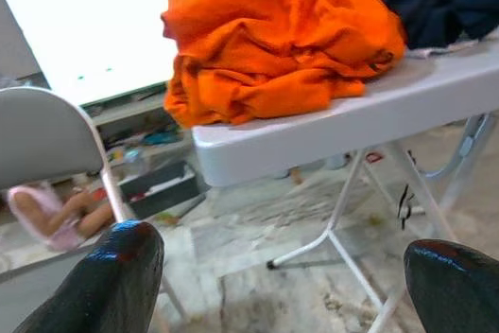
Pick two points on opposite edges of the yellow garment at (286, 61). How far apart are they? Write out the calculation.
Actual size ≈ 21.0 cm
Edges: (175, 61), (397, 61)
Size in pixels = 397 - 175 = 222 px
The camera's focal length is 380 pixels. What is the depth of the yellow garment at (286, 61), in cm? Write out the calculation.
Depth = focal length * actual size / size in pixels = 380 * 21.0 / 222 = 35.9 cm
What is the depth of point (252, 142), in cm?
33.7
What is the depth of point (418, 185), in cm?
68.1
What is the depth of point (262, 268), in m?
1.30
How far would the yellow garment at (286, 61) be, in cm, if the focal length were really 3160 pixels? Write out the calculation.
Depth = focal length * actual size / size in pixels = 3160 * 21.0 / 222 = 298.9 cm
